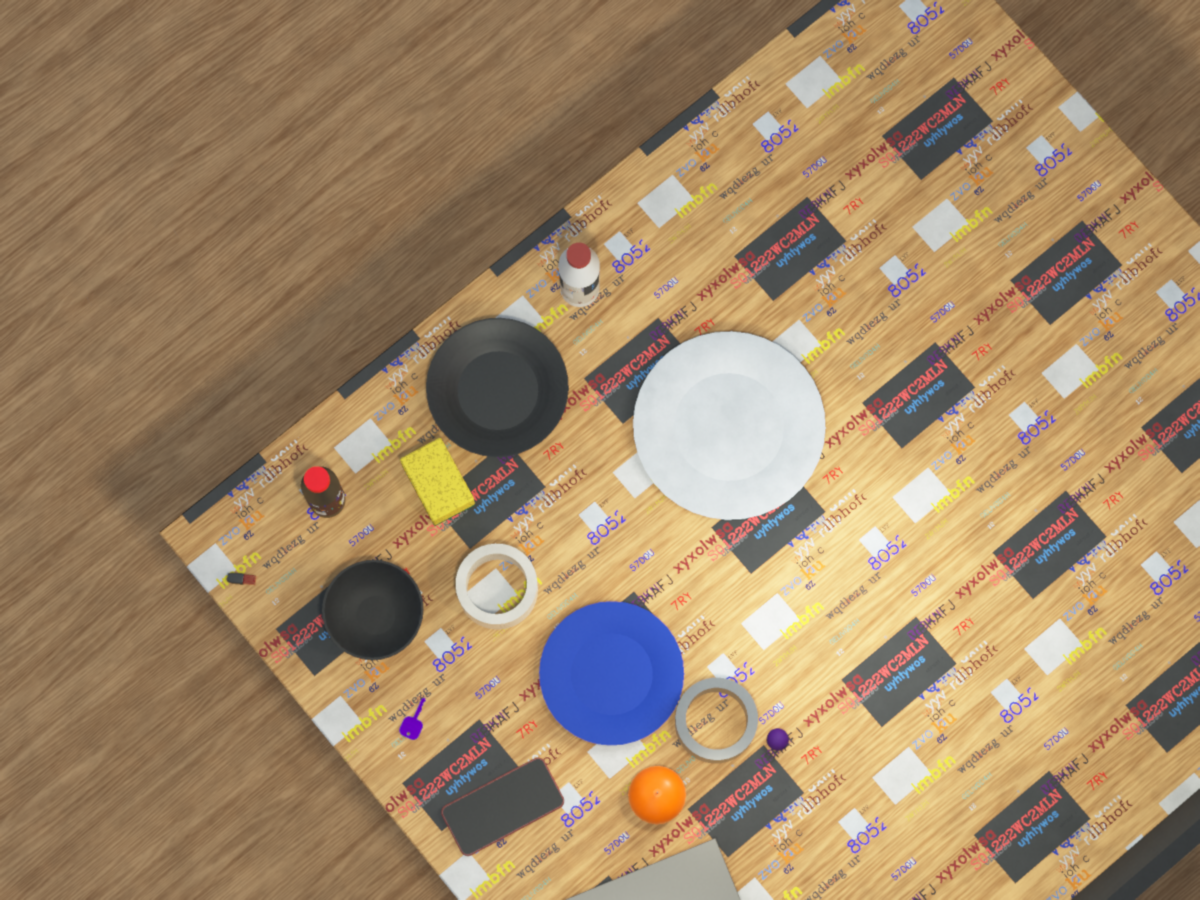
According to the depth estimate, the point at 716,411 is three hundred seventy-five centimetres from the camera.
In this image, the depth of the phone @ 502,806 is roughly three hundred sixty-five centimetres.
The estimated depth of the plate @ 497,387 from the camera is three hundred seventy-six centimetres.
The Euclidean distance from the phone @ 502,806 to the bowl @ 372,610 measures twenty-nine centimetres.
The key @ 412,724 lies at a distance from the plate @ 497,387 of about forty-four centimetres.
